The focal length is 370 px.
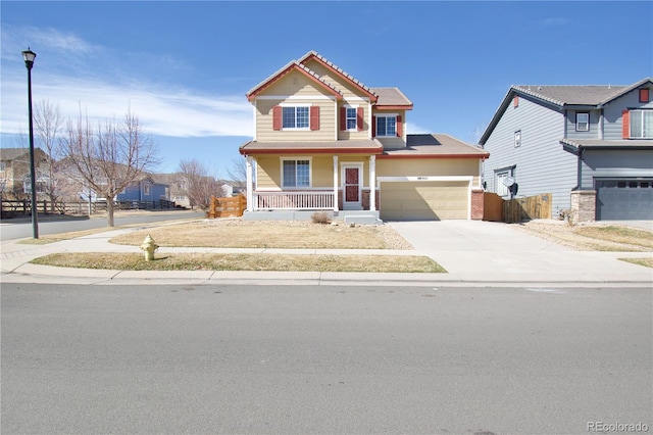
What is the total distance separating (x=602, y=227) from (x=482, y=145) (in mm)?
17352

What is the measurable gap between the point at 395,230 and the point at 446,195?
22.3 ft

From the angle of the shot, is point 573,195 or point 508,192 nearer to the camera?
point 573,195

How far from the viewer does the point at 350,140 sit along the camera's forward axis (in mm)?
21719

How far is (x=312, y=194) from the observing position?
20188 millimetres

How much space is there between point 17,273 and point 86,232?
29.6 feet

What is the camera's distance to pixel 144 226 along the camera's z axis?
2128 centimetres

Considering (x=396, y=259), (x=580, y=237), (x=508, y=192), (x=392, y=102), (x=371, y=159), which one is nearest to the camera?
(x=396, y=259)

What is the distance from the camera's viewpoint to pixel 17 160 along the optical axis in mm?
43000

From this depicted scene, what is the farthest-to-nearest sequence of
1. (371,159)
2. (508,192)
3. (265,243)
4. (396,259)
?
1. (508,192)
2. (371,159)
3. (265,243)
4. (396,259)

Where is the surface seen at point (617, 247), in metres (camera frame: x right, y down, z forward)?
(9.87, 1.02, 12.49)

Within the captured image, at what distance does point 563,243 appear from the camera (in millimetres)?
13219

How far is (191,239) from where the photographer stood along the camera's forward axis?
13367mm

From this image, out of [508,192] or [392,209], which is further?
[508,192]

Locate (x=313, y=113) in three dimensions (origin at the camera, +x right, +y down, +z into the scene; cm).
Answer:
(-73, -595, 2119)

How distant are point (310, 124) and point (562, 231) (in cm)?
1428

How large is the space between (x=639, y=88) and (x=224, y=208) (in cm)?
2666

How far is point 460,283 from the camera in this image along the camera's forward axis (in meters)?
8.02

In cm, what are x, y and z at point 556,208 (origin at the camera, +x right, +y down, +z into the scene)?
(1438, -54, 2305)

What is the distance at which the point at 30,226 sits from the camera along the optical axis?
22000 millimetres

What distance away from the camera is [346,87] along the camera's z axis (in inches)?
872

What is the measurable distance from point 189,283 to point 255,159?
1452cm

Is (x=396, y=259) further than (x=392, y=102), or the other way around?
(x=392, y=102)
